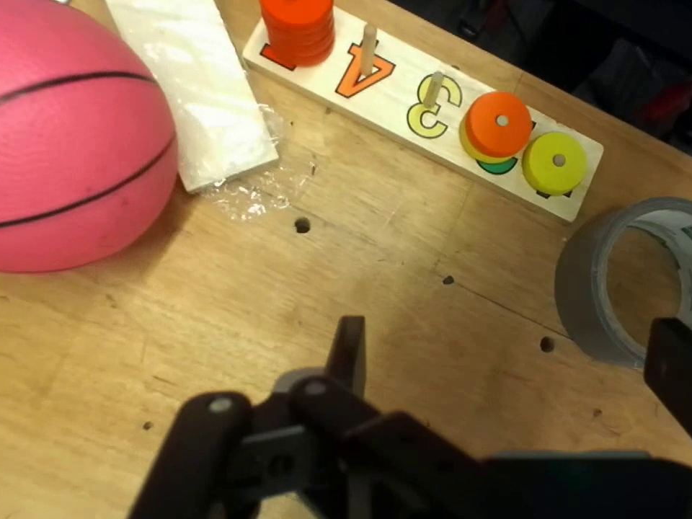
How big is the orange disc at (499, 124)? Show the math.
Physical span ≈ 3.7 cm
Endpoints: (465, 124), (531, 124)
Span in the image = 531 - 465 = 66 px
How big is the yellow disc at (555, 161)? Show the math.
Physical span ≈ 3.8 cm
Endpoints: (531, 186), (576, 141)
Span in the image = √((576 - 531)² + (186 - 141)²) = 64 px
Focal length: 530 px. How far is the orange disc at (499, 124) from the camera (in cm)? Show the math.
Depth = focal length × physical span / span in the image = 530 × 3.7 / 66 = 29.7 cm
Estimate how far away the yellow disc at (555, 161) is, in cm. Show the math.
Depth = focal length × physical span / span in the image = 530 × 3.8 / 64 = 31.5 cm
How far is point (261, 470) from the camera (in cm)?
11.2
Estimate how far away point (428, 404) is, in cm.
29.9
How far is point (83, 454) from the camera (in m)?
0.273
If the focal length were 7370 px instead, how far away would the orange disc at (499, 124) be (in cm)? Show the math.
Depth = focal length × physical span / span in the image = 7370 × 3.7 / 66 = 413.2 cm
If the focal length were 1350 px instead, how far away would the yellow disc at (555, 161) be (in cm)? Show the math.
Depth = focal length × physical span / span in the image = 1350 × 3.8 / 64 = 80.2 cm
